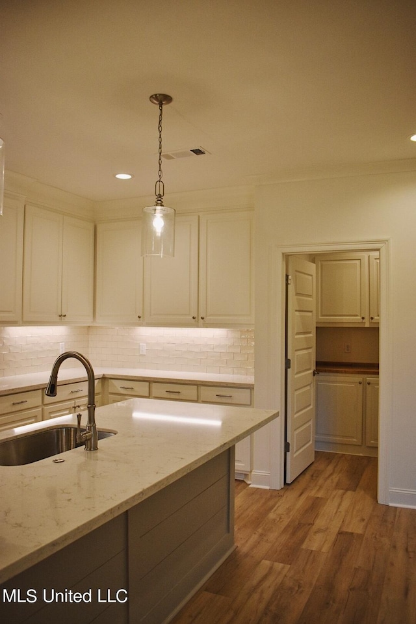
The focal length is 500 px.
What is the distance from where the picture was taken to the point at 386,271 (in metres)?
3.79

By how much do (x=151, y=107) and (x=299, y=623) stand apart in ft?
9.08

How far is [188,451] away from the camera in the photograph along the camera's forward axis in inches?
80.2

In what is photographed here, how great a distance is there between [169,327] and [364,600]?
3118 mm

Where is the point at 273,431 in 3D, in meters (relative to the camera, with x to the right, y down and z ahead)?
(0.56, 1.00, 4.18)

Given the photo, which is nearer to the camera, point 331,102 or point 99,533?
point 99,533

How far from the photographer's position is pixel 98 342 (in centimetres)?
558

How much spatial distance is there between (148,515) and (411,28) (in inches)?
90.8

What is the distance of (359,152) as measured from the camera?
3564 mm

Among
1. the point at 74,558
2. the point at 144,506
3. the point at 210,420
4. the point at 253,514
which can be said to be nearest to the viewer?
the point at 74,558

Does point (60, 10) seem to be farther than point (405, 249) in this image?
No

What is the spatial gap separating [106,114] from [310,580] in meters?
2.88

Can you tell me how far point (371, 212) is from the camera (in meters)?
3.85

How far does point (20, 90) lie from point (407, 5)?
188 cm

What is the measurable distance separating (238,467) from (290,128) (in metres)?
2.79

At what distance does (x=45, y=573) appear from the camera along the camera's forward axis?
5.12ft

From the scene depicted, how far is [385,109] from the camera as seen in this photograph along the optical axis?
283cm

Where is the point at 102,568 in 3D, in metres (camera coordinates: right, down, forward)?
(-0.39, 0.94, 1.82)

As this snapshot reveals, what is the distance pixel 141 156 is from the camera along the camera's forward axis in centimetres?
366

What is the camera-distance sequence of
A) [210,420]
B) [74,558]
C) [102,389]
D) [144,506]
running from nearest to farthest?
[74,558], [144,506], [210,420], [102,389]

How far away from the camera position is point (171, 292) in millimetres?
4812

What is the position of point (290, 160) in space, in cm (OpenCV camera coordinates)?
(62, -114, 374)

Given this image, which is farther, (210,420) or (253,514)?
(253,514)
